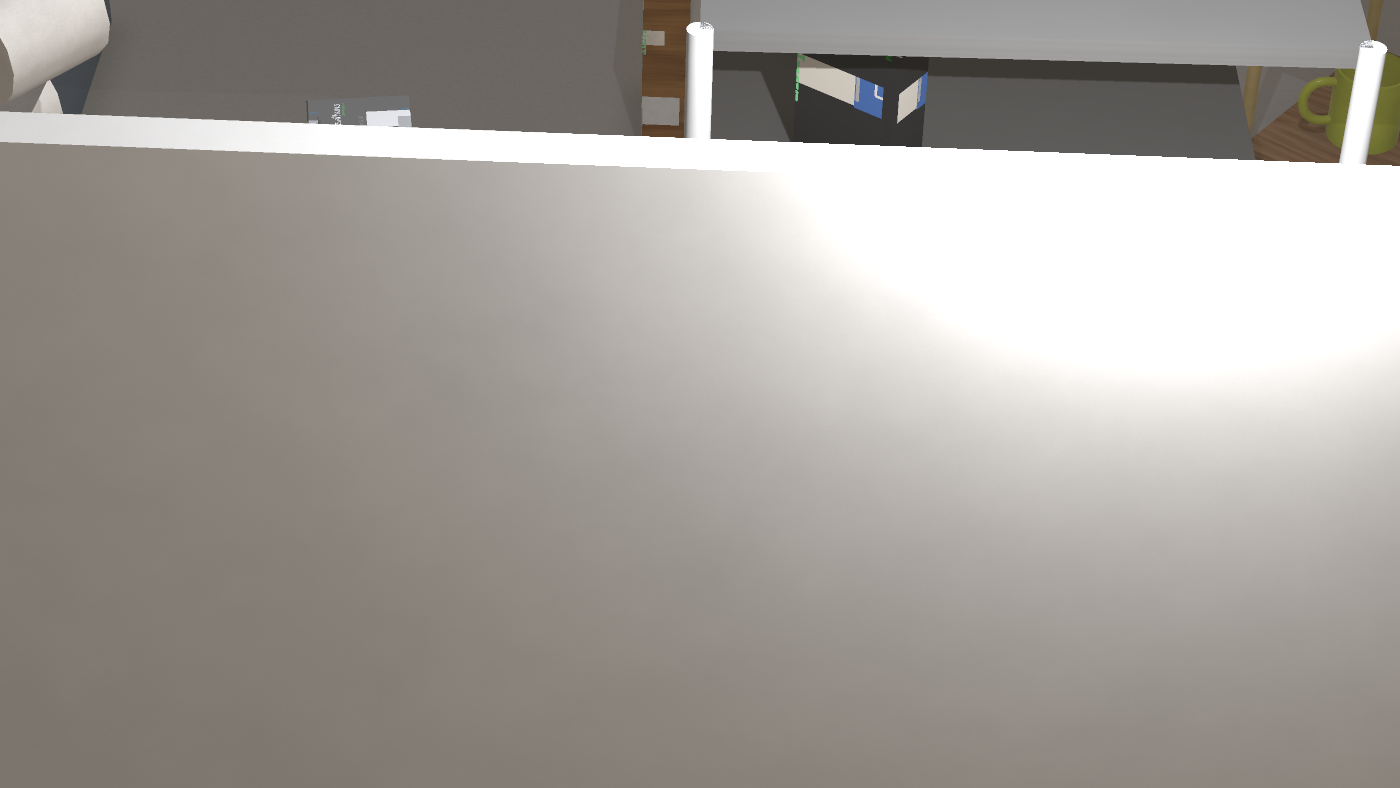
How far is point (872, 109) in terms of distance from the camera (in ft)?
5.75

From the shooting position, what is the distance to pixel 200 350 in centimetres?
125.3

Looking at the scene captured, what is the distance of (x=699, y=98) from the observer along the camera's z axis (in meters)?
1.51

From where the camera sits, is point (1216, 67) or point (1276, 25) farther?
point (1216, 67)

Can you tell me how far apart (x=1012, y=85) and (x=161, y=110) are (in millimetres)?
1738

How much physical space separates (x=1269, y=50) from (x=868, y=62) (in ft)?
0.97

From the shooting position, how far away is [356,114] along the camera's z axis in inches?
66.73

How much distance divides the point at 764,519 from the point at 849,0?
327 millimetres

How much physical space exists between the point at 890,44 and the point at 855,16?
2.3 centimetres

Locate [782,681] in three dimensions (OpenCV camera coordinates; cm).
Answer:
(3.4, 12.0, 135.1)

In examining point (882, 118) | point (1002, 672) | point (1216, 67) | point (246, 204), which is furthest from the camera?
point (1216, 67)

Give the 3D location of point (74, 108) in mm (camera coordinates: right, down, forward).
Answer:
(-650, -297, 3372)

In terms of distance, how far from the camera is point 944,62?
1.88 m

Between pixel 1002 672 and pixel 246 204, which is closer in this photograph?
pixel 246 204

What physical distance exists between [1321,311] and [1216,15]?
329 mm

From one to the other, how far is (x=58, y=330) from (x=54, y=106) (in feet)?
2.34

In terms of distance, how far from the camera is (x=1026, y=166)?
3.931ft

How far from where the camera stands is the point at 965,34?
149.9 cm

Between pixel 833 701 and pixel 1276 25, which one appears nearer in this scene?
pixel 833 701

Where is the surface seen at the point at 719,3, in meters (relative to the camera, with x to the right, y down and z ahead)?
(0.009, -0.182, 1.515)

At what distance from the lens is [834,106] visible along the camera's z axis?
5.804ft

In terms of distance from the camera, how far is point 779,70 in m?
1.87

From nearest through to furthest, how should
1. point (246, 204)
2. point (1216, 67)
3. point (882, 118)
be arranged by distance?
point (246, 204)
point (882, 118)
point (1216, 67)
